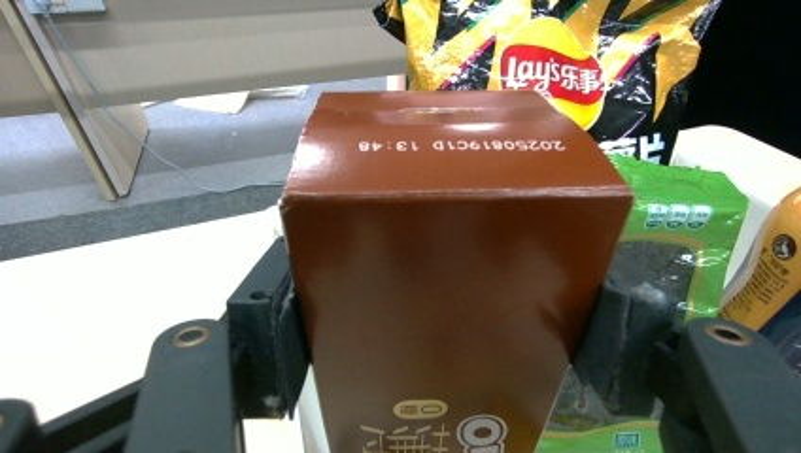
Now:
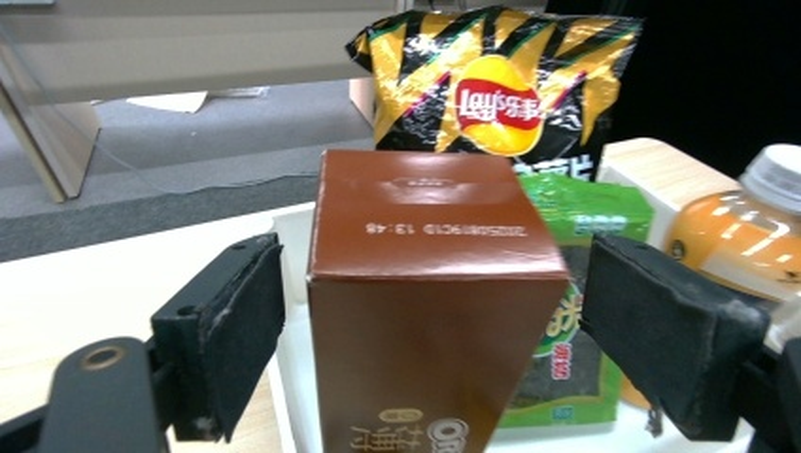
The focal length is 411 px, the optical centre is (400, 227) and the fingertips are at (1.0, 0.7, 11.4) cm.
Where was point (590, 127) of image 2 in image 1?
[663, 100]
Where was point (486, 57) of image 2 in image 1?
[537, 20]
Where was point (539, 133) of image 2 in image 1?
[600, 108]
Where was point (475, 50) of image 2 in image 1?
[524, 11]
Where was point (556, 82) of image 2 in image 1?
[621, 48]
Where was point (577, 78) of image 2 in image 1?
[647, 42]
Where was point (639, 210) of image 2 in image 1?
[728, 198]
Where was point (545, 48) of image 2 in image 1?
[607, 9]
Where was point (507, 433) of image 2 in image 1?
out of view
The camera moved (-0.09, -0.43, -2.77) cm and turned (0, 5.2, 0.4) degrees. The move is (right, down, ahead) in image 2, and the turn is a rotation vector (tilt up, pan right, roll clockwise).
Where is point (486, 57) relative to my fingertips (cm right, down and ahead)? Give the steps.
Match in image 1: (537, 20)
Lens distortion: small
With the camera's turn undone = (537, 20) rotated by (0, -5.2, -0.4) degrees = (495, 24)
Shift in y = 24 - 57 = -33 px
Pixels from centre = 24 - 227 = -203 px
Depth = (focal length * move down - pixels from centre * move ahead) / shift = (411 * (-0.43) - (-203) * (-2.77)) / (-33) = (-176.73 - 562.31) / (-33) = -739.04 / (-33) = 22.4 cm
Right of the camera = (x - centre x) * depth / focal length = (486 - 400) * 22.4 / 411 = 4.7 cm
Down from the camera = (y - centre y) * depth / focal length = (57 - 227) * 22.4 / 411 = -9.3 cm
From the fingertips = (right, down, depth) - fingertips = (4.7, -9.3, 22.4) - (1.0, 0.7, 11.4) = (3.7, -10.0, 11.0) cm
Between the fingers? no
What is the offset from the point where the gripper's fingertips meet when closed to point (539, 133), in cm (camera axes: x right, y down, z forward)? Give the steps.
Match in image 1: (600, 108)
Lens distortion: small
With the camera's turn undone = (600, 108) rotated by (0, -5.2, -0.4) degrees = (555, 111)
Shift in y = 111 - 133 = -22 px
Pixels from centre = 111 - 227 = -116 px
Depth = (focal length * move down - pixels from centre * move ahead) / shift = (411 * (-0.43) - (-116) * (-2.77)) / (-22) = (-176.73 - 321.32) / (-22) = -498.05 / (-22) = 22.6 cm
Right of the camera = (x - centre x) * depth / focal length = (539 - 400) * 22.6 / 411 = 7.6 cm
Down from the camera = (y - centre y) * depth / focal length = (133 - 227) * 22.6 / 411 = -5.2 cm
From the fingertips = (right, down, depth) - fingertips = (7.6, -5.2, 22.6) - (1.0, 0.7, 11.4) = (6.6, -5.9, 11.2) cm
Between the fingers? no
